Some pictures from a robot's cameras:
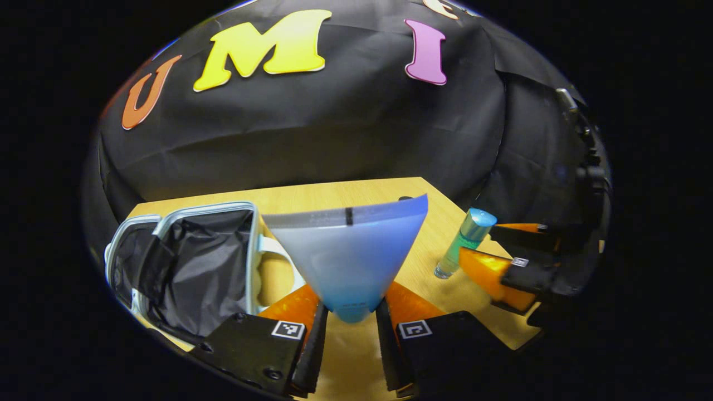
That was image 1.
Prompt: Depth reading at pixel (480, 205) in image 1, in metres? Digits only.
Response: 0.572

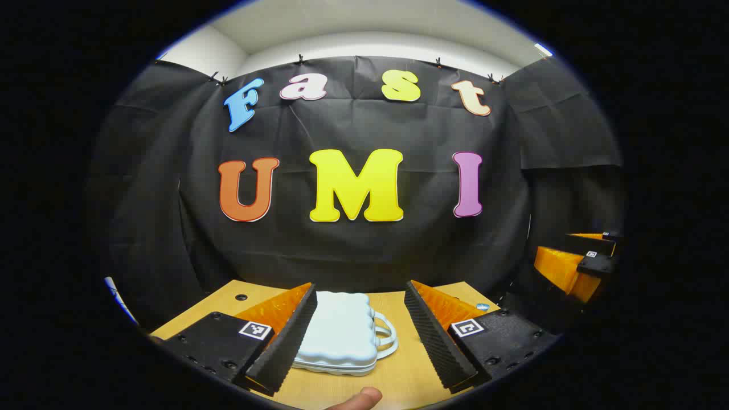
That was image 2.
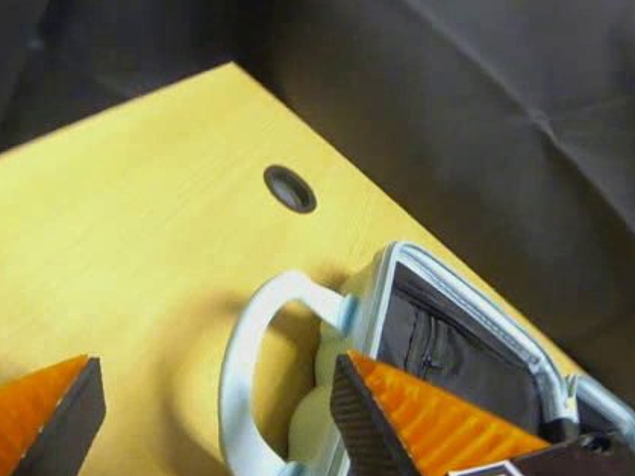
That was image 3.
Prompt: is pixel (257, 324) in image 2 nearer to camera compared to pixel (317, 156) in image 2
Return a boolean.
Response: True

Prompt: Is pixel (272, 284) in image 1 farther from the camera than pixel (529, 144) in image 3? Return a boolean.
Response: False

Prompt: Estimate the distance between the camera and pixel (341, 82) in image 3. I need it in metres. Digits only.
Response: 0.452

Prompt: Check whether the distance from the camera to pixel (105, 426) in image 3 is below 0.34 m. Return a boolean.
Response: True

